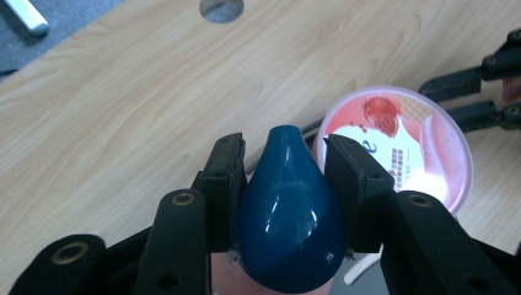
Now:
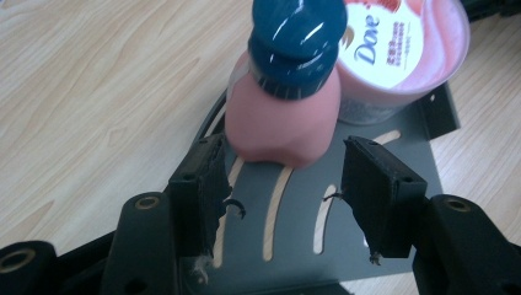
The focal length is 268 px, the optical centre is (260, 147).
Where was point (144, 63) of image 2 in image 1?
[130, 159]
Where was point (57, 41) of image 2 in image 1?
[41, 133]
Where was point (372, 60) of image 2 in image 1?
hidden
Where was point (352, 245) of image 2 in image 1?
out of view
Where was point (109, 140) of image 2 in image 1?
hidden
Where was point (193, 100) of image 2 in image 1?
hidden
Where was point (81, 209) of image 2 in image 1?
out of view
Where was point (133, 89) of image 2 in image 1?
[116, 188]
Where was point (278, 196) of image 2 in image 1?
out of view
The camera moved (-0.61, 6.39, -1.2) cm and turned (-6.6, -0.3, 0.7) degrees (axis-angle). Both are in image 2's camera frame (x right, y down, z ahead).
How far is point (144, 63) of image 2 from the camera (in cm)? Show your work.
In image 1: (130, 159)
Lens distortion: small
Without the rotation = (130, 159) rotated by (6.6, 0.3, -0.7) degrees = (132, 130)
Disparity in y = 130 - 63 = 67 px
Pixels from centre = 130 - 147 = -17 px
Depth = (focal length × move down - pixels from centre × move ahead) / disparity = (268 × 6.39 - (-17) × (-1.2)) / 67 = (1712.52 - 20.4) / 67 = 1692.12 / 67 = 25.3 cm
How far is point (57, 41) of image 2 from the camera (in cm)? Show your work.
In image 1: (41, 133)
Lens distortion: small
Without the rotation = (41, 133) rotated by (6.6, 0.3, -0.7) degrees = (40, 105)
Disparity in y = 105 - 41 = 64 px
Pixels from centre = 105 - 147 = -42 px
Depth = (focal length × move down - pixels from centre × move ahead) / disparity = (268 × 6.39 - (-42) × (-1.2)) / 64 = (1712.52 - 50.4) / 64 = 1662.12 / 64 = 26.0 cm
